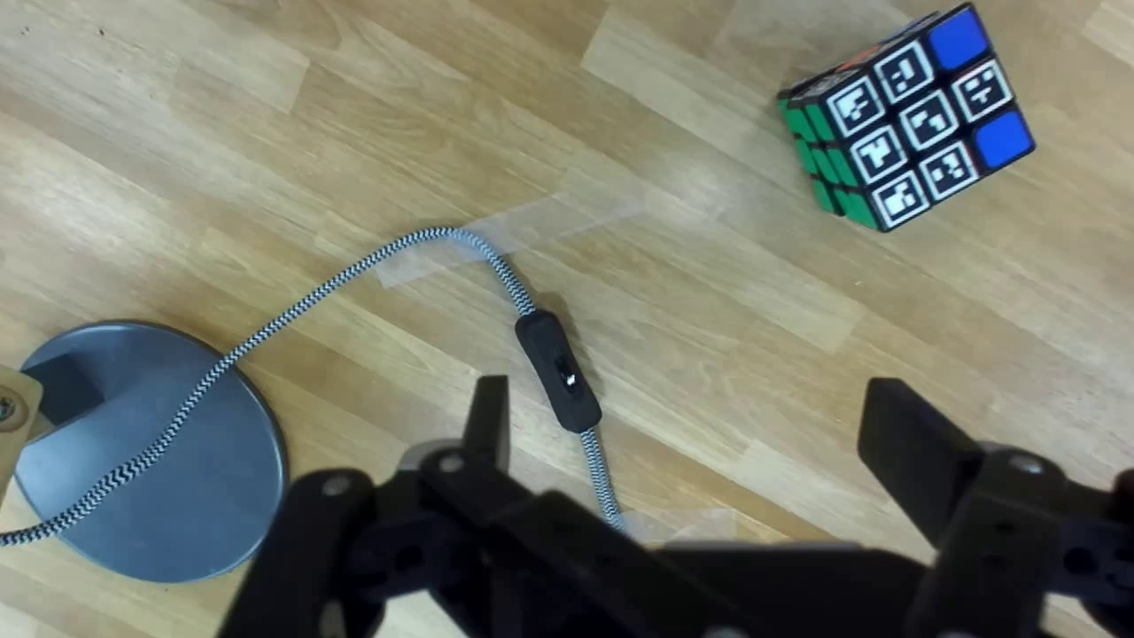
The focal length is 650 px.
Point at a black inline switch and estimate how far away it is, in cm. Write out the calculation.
Position in the image: (541, 333)
Opposite edges: (530, 313), (588, 429)
Size in pixels = √((588 − 530)² + (429 − 313)²) = 130 px
Real size ≈ 5.9 cm
Distance = focal length × real size ÷ size in pixels = 650 × 5.9 ÷ 130 = 29.5 cm
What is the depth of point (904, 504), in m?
0.142
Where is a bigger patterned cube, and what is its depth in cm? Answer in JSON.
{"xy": [907, 127], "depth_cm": 21.8}
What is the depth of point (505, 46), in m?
0.268
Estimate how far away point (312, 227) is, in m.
0.293
